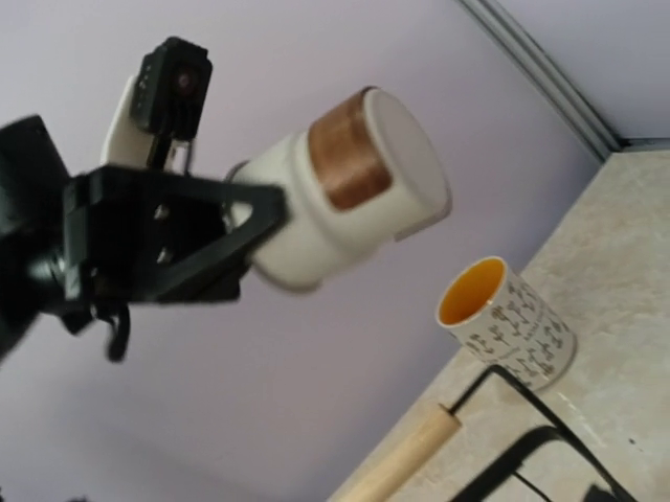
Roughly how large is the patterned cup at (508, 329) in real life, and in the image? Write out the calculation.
Real span ≈ 14.2 cm
Edges: (457, 278), (557, 378)
Apparent span = √((557 − 457)² + (378 − 278)²) = 141 px
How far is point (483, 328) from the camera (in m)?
0.47
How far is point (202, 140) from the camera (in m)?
0.62
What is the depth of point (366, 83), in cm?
66.1
